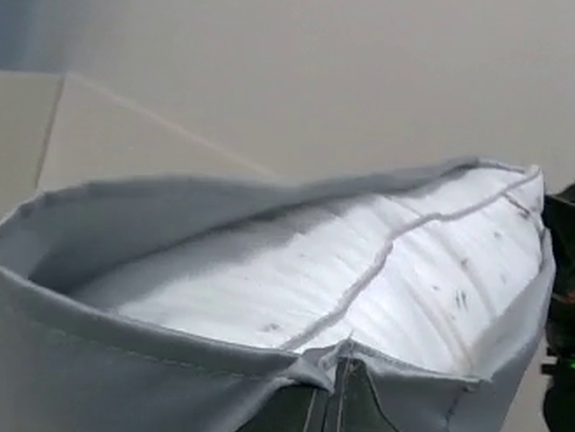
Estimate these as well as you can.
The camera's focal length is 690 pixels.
[request] Under 500 mm from the camera, the spot at pixel (103, 51)? True or false?
[reply] False.
[request] Depth of the spot at pixel (7, 39) from the viewer?
[reply] 983 mm.
[request] Is the camera closer to the spot at pixel (533, 65) than to the spot at pixel (14, 55)? True or false?
[reply] True.
